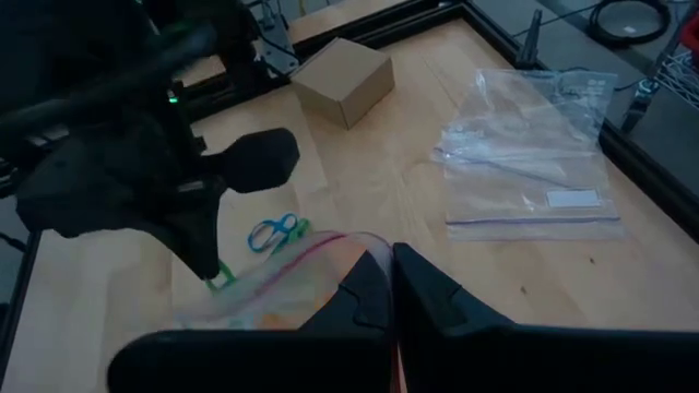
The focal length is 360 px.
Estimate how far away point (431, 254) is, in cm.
37.0
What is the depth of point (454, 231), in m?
0.379
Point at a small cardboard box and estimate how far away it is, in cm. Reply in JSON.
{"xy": [343, 80], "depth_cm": 47.8}
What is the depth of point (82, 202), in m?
0.175
